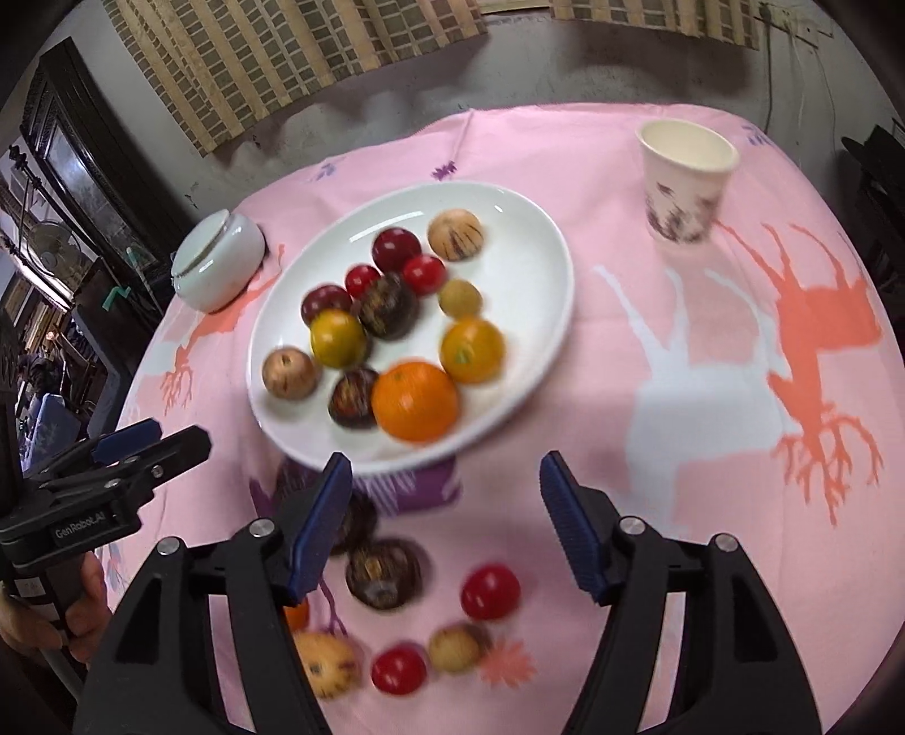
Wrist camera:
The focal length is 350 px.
**Is the width of the dark chestnut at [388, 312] greater than 80 mm?
A) Yes
B) No**
B

**Toward which side of the frame must the paper cup be moved to get to the white plate at [523, 276]? Choose left or right.
A) left
B) right**
A

**Seen in the photo, is the paper cup positioned left or right of the dark chestnut?
A) left
B) right**
B

